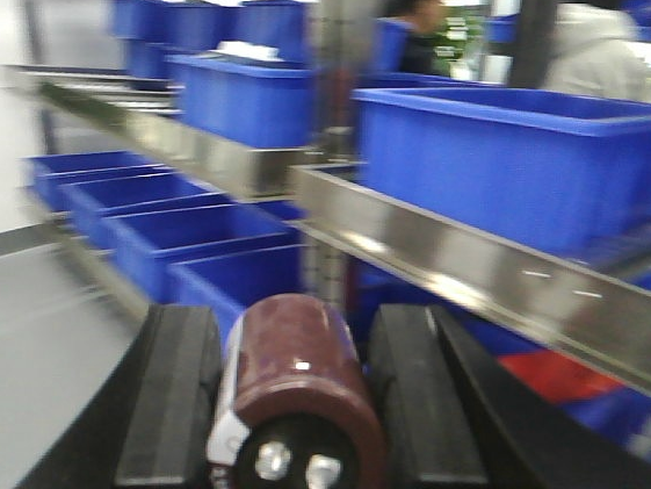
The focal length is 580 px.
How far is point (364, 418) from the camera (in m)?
0.094
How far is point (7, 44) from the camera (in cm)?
232.5
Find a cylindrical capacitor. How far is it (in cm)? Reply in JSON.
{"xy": [299, 378], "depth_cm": 9.6}
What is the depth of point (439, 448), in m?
0.082
